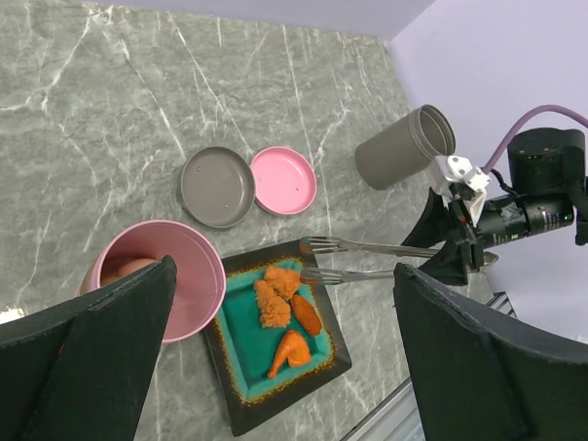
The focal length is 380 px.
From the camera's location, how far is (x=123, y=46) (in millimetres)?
537

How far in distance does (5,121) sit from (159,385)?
0.343m

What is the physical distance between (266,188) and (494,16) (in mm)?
647

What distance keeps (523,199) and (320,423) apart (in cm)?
39.9

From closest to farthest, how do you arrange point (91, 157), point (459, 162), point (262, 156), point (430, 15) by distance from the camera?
point (459, 162) < point (91, 157) < point (262, 156) < point (430, 15)

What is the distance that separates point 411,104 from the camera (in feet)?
3.141

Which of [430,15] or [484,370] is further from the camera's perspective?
[430,15]

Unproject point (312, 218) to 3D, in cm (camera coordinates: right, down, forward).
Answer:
(3.2, -0.3, 64.3)

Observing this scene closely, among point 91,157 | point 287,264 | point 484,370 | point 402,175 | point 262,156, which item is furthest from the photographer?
point 402,175

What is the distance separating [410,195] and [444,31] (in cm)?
41.0

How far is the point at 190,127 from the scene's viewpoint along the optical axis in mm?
560

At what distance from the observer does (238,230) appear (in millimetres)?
554

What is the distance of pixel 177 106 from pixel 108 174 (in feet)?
0.498

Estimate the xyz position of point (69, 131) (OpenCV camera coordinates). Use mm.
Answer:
(-271, -107, 461)

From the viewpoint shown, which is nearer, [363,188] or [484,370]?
[484,370]

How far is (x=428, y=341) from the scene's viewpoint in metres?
0.109

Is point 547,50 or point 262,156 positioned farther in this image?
point 547,50

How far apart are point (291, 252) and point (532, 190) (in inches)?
12.68

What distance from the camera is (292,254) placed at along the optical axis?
573 mm

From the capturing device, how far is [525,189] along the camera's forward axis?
43.0 cm

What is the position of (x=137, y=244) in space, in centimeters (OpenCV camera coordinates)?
(-15.4, 2.4, 37.6)

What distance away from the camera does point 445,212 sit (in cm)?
47.7

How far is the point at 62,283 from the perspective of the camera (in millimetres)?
408
